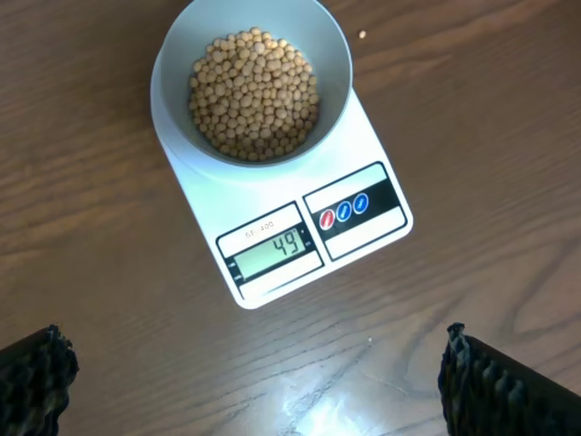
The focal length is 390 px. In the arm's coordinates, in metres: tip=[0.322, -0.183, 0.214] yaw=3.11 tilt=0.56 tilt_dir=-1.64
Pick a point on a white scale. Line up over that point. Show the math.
White scale: at (287, 247)
Spot straight below the gripper: (251, 290)
Gap right in the image ≈ 0.026 m
Gap up in the image ≈ 0.033 m
Image right, in the arm's axes = (cos(yaw), sin(yaw)) = (cos(3.11), sin(3.11)) = (-1.000, 0.032)
Image up, in the arm's axes = (-sin(yaw), cos(yaw)) = (-0.032, -1.000)
Move = gap right × image right + gap up × image up = 0.026 × (-1.000, 0.032) + 0.033 × (-0.032, -1.000) = (-0.027, -0.032) m
Goal = tip + move = (0.322, -0.183) + (-0.027, -0.032) = (0.295, -0.215) m
Length of the move = √((-0.027)² + (-0.032)²) = 0.042 m
Lined up already (within 0.02 m)? 0.042 ≥ 0.02, so no
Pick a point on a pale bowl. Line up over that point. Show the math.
Pale bowl: at (252, 84)
Spot straight below the gripper: (251, 290)
Gap right in the image ≈ -0.002 m
Gap up in the image ≈ 0.142 m
Image right, in the arm's axes = (cos(yaw), sin(yaw)) = (cos(3.11), sin(3.11)) = (-1.000, 0.032)
Image up, in the arm's axes = (-sin(yaw), cos(yaw)) = (-0.032, -1.000)
Move = gap right × image right + gap up × image up = -0.002 × (-1.000, 0.032) + 0.142 × (-0.032, -1.000) = (-0.003, -0.142) m
Goal = tip + move = (0.322, -0.183) + (-0.003, -0.142) = (0.319, -0.325) m
Length of the move = √((-0.003)² + (-0.142)²) = 0.142 m
Lined up already (within 0.02 m)? 0.142 ≥ 0.02, so no
